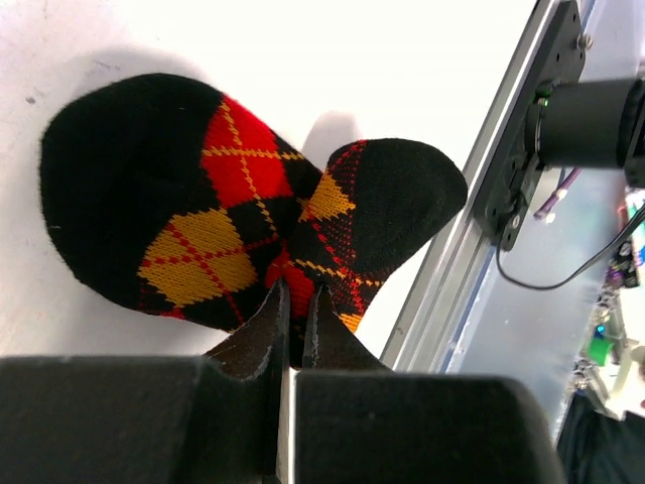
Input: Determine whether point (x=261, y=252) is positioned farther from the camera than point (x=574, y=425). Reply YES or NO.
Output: NO.
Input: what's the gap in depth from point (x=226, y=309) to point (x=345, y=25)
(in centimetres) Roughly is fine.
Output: 3cm.
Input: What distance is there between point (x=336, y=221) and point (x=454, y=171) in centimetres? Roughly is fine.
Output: 4cm.
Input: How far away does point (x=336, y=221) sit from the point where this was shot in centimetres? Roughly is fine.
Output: 13cm.
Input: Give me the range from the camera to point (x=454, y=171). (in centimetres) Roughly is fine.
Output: 13cm.
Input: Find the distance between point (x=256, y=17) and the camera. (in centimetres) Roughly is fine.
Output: 14cm.
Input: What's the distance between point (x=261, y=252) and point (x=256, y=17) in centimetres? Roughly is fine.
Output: 9cm.
